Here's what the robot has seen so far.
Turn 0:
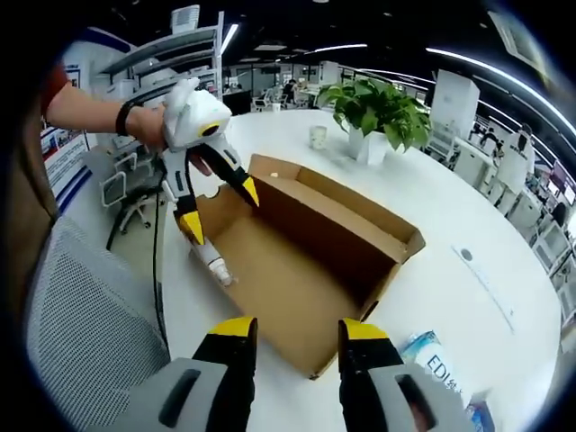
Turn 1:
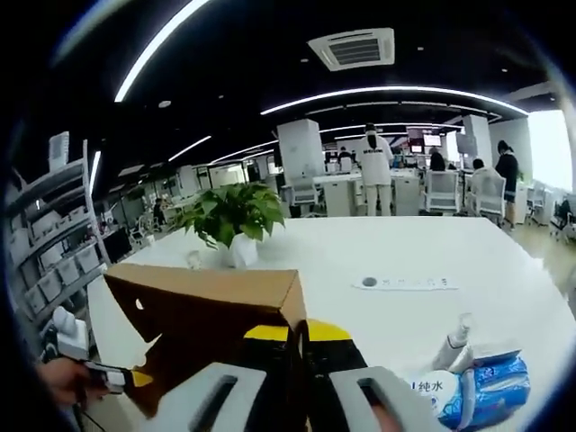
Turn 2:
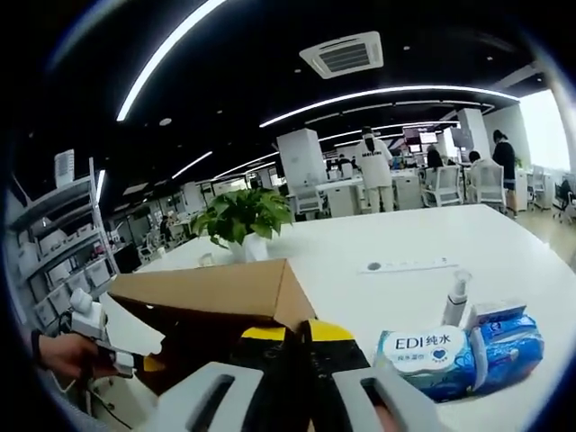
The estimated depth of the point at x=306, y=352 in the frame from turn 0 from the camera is 7.8 inches.
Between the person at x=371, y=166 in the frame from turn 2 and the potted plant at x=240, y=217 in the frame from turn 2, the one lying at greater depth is the person.
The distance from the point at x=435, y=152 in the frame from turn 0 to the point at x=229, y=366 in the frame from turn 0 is 137.4 inches.
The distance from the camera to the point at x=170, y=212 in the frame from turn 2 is 193.4 inches.
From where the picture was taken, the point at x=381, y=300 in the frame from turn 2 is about 14.3 inches away.
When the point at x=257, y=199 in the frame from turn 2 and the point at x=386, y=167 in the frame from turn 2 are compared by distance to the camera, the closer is the point at x=257, y=199 in the frame from turn 2.
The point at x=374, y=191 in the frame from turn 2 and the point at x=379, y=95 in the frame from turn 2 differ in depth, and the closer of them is the point at x=374, y=191 in the frame from turn 2.
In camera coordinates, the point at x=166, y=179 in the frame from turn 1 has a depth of 188.0 inches.
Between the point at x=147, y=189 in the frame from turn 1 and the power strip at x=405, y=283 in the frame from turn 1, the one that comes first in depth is the power strip at x=405, y=283 in the frame from turn 1.
